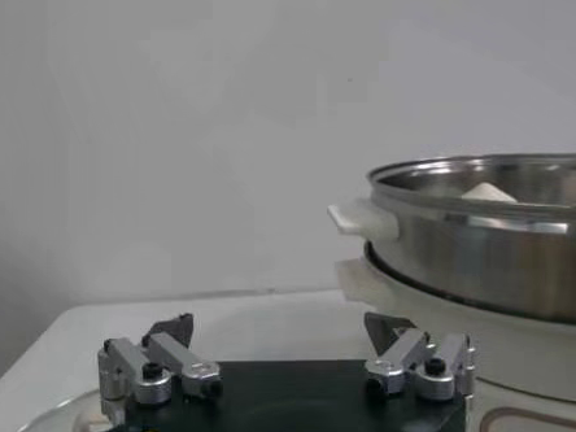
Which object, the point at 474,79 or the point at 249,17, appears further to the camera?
the point at 474,79

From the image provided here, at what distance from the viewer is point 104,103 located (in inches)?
23.28

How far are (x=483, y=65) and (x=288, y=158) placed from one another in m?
0.313

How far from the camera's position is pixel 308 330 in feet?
1.851

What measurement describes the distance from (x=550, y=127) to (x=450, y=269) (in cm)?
50.8

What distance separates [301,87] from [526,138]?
35.3 cm

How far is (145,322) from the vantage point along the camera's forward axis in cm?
59.3

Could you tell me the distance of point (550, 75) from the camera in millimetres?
653

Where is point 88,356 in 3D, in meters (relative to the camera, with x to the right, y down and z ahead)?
(-0.249, 0.174, 0.511)

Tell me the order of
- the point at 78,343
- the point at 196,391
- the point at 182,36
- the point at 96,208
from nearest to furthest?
the point at 196,391
the point at 78,343
the point at 182,36
the point at 96,208

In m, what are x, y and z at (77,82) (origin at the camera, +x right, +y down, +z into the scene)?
(-0.298, -0.188, 0.580)

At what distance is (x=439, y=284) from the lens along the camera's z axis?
0.300m

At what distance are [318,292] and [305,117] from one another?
27.0 centimetres

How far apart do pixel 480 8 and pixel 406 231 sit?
46.6cm

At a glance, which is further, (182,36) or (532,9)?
(532,9)

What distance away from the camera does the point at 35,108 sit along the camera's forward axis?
0.582 meters

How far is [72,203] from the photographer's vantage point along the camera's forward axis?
62.0 centimetres

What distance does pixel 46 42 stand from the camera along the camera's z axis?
1.846 ft

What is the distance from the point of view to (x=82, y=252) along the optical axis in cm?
63.9

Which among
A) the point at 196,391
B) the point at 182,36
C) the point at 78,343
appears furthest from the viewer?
the point at 182,36

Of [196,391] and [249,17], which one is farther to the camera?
[249,17]

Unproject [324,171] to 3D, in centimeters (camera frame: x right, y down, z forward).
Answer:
(5.4, -6.6, 65.2)

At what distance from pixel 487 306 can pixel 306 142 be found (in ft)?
1.340
